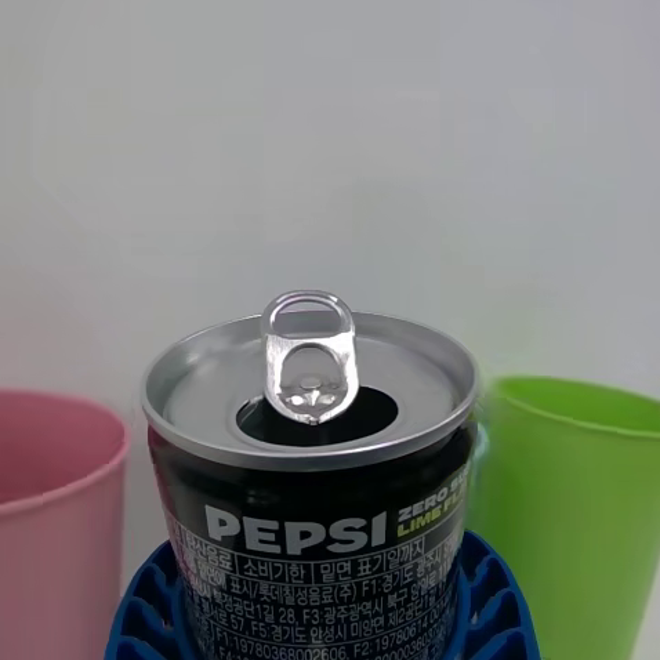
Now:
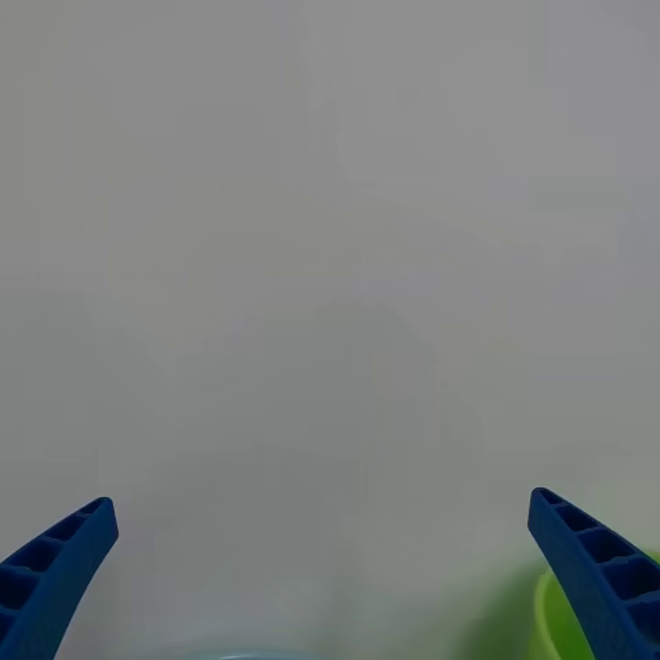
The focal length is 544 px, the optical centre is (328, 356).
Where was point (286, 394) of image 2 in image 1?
[359, 239]
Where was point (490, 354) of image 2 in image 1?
[460, 235]
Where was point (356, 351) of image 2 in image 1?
[392, 222]
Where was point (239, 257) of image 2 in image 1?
[339, 169]
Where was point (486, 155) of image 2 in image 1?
[451, 131]
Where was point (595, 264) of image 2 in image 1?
[513, 192]
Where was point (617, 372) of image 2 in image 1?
[534, 259]
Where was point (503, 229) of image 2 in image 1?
[462, 168]
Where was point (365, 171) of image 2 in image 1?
[395, 134]
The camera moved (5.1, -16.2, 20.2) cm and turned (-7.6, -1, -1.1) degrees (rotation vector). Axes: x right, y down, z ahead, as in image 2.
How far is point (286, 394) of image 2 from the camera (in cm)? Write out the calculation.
Same point in image 1: (359, 239)
Lens distortion: small
With the camera's turn undone = (359, 239) rotated by (7.6, 1, 1.1) degrees = (373, 161)
Parallax in y = 161 - 394 = -233 px
Pixels from centre = 161 - 356 = -195 px
Depth = (focal length × move down - pixels from centre × move ahead) / parallax = (544 × (-16.2) - (-195) × 20.2) / (-233) = (-8812.8 - (-3939)) / (-233) = -4873.8 / (-233) = 20.9 cm
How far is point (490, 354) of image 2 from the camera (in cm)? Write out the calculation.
Same point in image 1: (460, 235)
Lens distortion: small
With the camera's turn undone = (460, 235) rotated by (7.6, 1, 1.1) degrees = (479, 159)
Parallax in y = 159 - 354 = -195 px
Pixels from centre = 159 - 356 = -197 px
Depth = (focal length × move down - pixels from centre × move ahead) / parallax = (544 × (-16.2) - (-197) × 20.2) / (-195) = (-8812.8 - (-3979.4)) / (-195) = -4833.4 / (-195) = 24.8 cm
